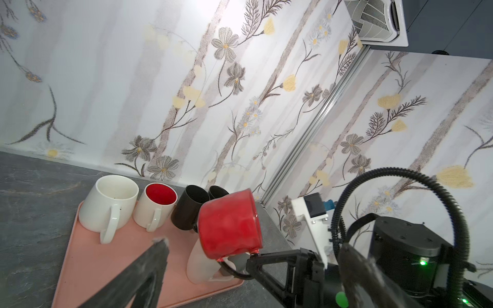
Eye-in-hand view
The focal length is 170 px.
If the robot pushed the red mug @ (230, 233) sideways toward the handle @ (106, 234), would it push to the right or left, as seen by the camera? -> left
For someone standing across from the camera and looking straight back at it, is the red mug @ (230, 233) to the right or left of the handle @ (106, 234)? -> left
